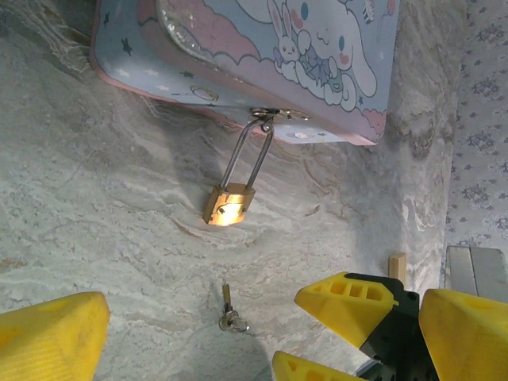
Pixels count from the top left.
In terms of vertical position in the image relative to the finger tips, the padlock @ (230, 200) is further up.
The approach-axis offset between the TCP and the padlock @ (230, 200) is 105 mm.
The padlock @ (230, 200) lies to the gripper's left.
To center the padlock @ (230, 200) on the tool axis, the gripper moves 17 mm left and 20 mm down.
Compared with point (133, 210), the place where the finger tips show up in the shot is lower.
